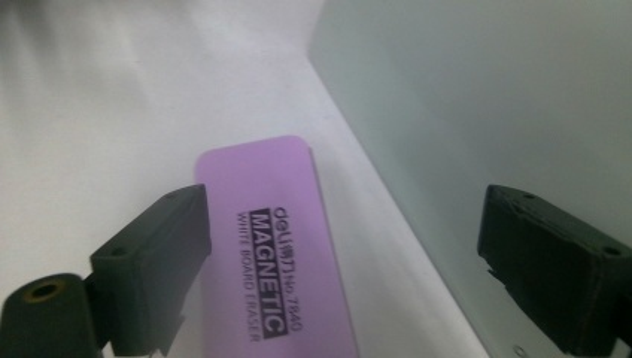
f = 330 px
Prompt: I'm trying to figure out if pixel (164, 51) or the eraser at pixel (288, 230) is closer to the camera. Which?
Response: eraser at pixel (288, 230)

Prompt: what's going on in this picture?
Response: a purple magnetic whiteboard eraser lies on a pale surface beside a greyish-white upright surface, with two dark gripper fingers in view.

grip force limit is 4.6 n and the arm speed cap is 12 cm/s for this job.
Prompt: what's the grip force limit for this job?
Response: the grip force limit is 4.6 n.

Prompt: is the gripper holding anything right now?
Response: no, it looks empty

Prompt: Please give distance of the point at pixel (485, 96) from the eraser at pixel (288, 230). Measure in centimetres. Number only.
Response: 8.4

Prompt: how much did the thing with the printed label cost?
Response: can't tell from the photo

